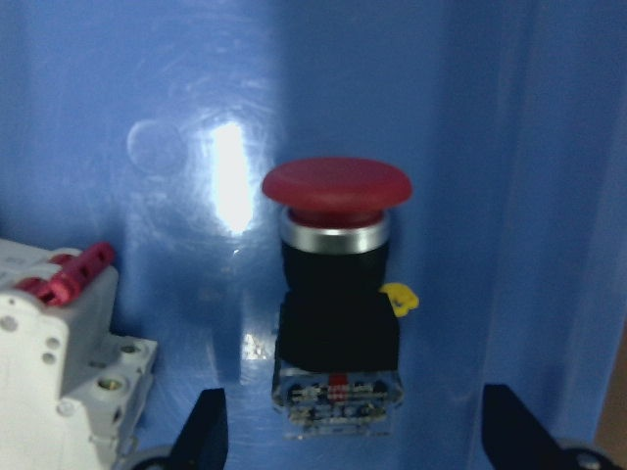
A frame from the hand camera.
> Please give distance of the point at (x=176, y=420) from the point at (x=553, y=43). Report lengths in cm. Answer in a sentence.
The distance separating the point at (x=176, y=420) and the point at (x=553, y=43) is roughly 16.9 cm.
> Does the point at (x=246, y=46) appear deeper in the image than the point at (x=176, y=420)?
no
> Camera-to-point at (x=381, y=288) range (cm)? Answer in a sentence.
Relative to the camera, the point at (x=381, y=288) sits at a depth of 13.0 cm.
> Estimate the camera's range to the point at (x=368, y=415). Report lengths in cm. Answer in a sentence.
The camera depth at the point at (x=368, y=415) is 13.1 cm.
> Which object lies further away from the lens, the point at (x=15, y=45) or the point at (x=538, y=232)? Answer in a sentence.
Between the point at (x=15, y=45) and the point at (x=538, y=232), the more distant from the lens is the point at (x=538, y=232).
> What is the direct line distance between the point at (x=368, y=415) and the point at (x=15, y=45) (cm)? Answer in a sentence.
The actual distance between the point at (x=368, y=415) and the point at (x=15, y=45) is close to 14.1 cm.
